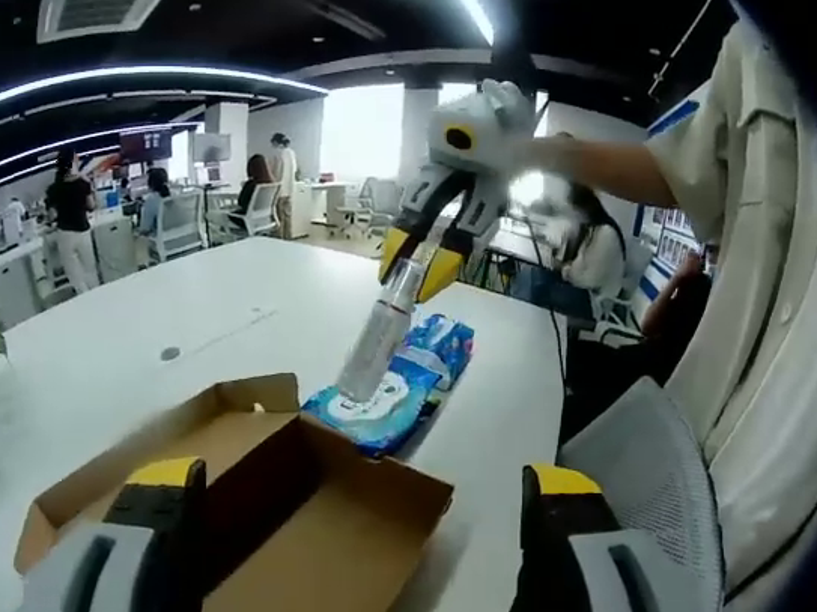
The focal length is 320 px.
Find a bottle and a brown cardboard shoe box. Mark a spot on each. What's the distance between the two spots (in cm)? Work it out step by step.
Bottle: at (388, 322), depth ≈ 24.7 cm
Brown cardboard shoe box: at (339, 522), depth ≈ 26.3 cm
Difference across the image ≈ 19.9 cm
Depth difference = 26.3 − 24.7 = 1.6 cm
Straight-line distance = √(difference across the image² + depth difference²) = √(19.9² + 1.6²) = 20.0 cm
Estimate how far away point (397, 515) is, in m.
0.263
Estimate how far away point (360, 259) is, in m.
1.001
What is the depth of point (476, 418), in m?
0.406
